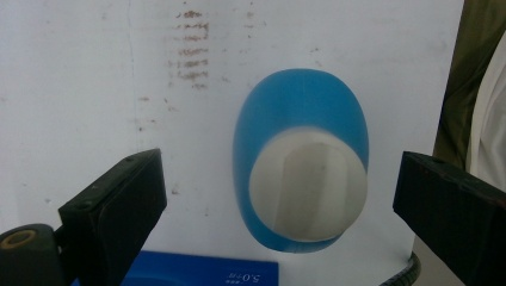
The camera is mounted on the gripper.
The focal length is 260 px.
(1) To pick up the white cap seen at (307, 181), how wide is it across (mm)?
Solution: I'd put it at 31 millimetres.
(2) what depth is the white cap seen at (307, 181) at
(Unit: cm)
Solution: About 6.6 centimetres from the camera.
